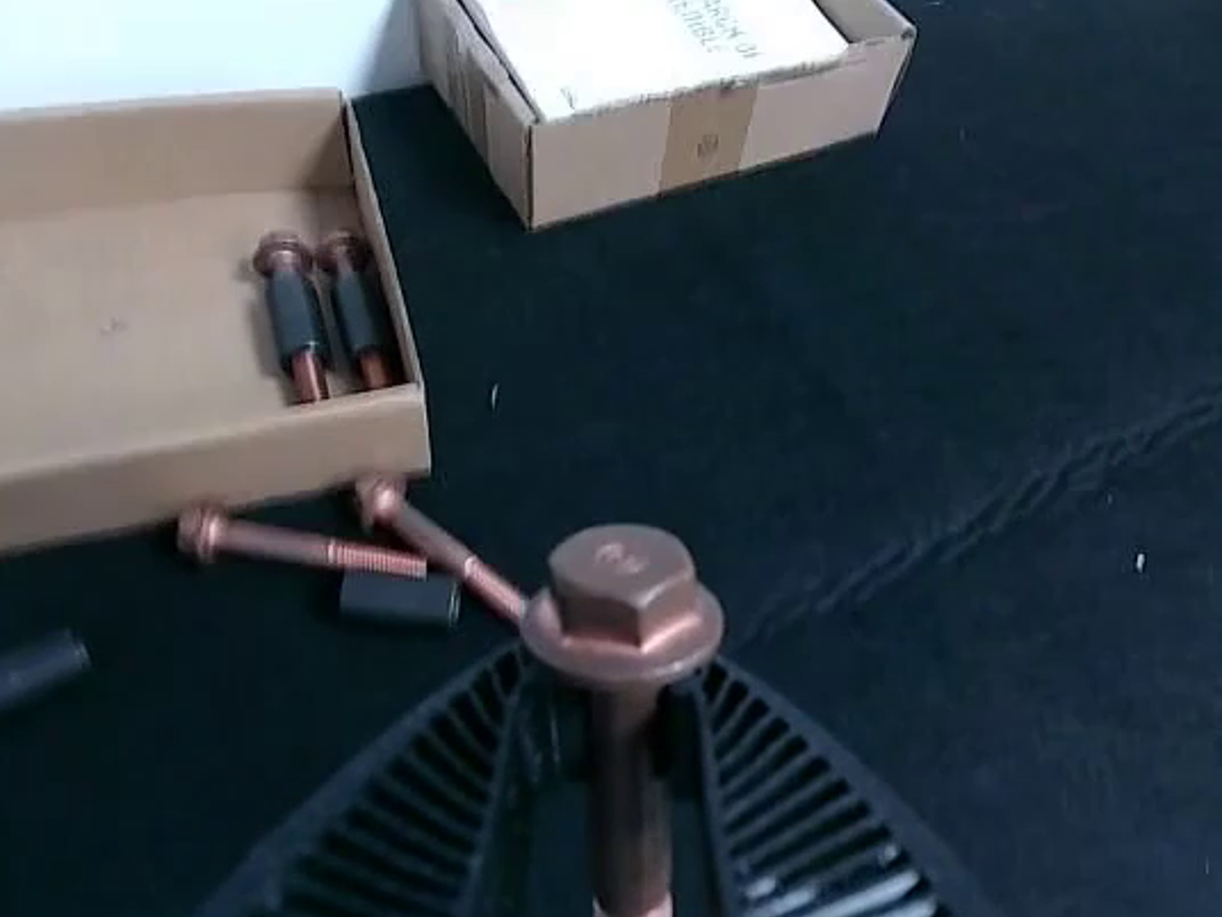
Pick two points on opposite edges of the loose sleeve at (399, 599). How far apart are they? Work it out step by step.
Physical span ≈ 3.4 cm
Edge pixels: (340, 599), (459, 599)
Apparent span = 459 - 340 = 119 px
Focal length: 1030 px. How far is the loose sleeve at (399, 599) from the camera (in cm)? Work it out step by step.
Distance from the camera = focal length * physical span / apparent span = 1030 * 3.4 / 119 = 29.4 cm
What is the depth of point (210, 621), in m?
0.308
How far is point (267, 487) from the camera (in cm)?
32.1
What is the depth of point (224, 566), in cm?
31.6
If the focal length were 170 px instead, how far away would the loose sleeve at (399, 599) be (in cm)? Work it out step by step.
Distance from the camera = focal length * physical span / apparent span = 170 * 3.4 / 119 = 4.9 cm
